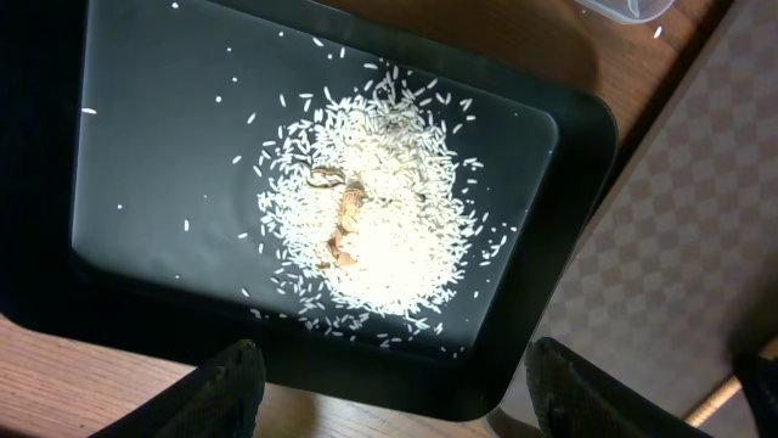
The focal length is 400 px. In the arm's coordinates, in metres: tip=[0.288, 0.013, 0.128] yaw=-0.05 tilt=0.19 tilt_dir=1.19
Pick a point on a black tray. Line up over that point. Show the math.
Black tray: pixel (103, 296)
Going straight down, the gripper lands at: (376, 217)
Error right in the image ≈ -0.160 m
Error up in the image ≈ -0.048 m
Image right, in the arm's axes = (cos(yaw), sin(yaw)) = (cos(-0.05), sin(-0.05)) = (0.999, -0.050)
Image up, in the arm's axes = (-sin(yaw), cos(yaw)) = (0.050, 0.999)
Move = error right · image right + error up · image up = -0.160 · (0.999, -0.050) + (-0.048) · (0.050, 0.999) = (-0.162, -0.040) m
Target = tip + move = (0.288, 0.013) + (-0.162, -0.040) = (0.126, -0.027) m
Length of the move = √((-0.162)² + (-0.040)²) = 0.167 m
Lined up before the move (within 0.02 m)? 0.167 ≥ 0.02, so no
